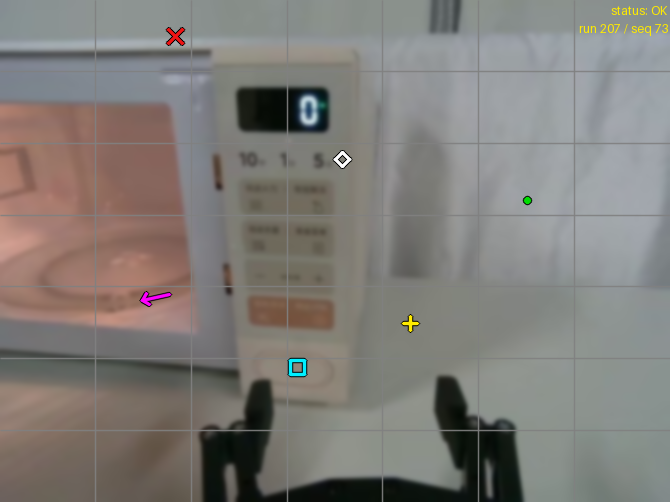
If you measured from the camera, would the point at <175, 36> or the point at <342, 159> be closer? the point at <342, 159>
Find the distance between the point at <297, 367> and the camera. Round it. approximately 30 cm
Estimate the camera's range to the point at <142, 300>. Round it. approximately 38 cm
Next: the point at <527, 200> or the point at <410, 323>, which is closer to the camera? the point at <410, 323>
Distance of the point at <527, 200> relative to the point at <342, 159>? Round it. approximately 42 cm
